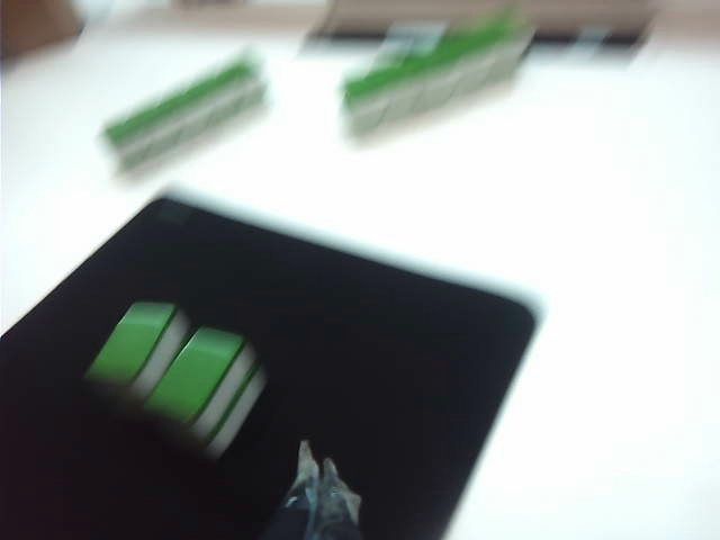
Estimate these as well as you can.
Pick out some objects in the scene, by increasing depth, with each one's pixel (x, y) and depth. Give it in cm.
green mahjong tile: [196, 372]; 27.8 cm
green mahjong tile: [124, 354]; 29.7 cm
black mat: [402, 378]; 29.9 cm

